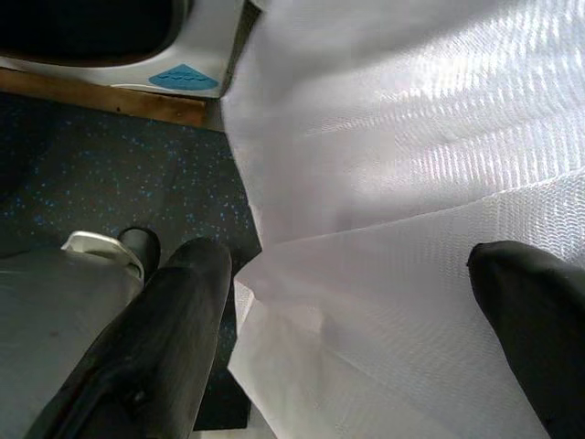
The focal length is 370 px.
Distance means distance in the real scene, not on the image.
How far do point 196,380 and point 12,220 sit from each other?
2.011 ft

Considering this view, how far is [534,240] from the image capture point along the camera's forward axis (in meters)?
0.101

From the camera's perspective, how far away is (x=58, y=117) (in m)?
0.553

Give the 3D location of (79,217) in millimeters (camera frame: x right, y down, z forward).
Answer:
(-329, 3, 566)

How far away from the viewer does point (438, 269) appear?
117 mm

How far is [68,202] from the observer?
56.1 centimetres

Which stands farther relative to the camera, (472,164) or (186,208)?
(186,208)

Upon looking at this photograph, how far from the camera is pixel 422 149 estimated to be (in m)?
0.136

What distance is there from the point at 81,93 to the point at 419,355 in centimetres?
66.3

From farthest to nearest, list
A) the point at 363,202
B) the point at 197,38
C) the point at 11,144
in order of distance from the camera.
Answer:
the point at 11,144 → the point at 197,38 → the point at 363,202

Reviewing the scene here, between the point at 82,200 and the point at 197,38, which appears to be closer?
the point at 197,38

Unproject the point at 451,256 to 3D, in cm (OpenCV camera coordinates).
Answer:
(4.9, 1.3, 11.5)

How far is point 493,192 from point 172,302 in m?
0.097

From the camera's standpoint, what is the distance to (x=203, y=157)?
23.31 inches

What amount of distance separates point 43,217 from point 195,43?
1.175ft

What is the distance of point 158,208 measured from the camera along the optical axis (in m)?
0.595

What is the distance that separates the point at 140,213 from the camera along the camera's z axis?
59.0 centimetres

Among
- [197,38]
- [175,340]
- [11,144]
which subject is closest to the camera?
[175,340]

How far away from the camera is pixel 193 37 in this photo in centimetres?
40.0

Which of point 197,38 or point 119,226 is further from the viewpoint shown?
point 119,226

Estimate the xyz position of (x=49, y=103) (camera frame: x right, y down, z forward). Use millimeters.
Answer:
(-363, -166, 547)

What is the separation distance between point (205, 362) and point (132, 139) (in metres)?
0.572

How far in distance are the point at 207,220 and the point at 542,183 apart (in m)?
0.542
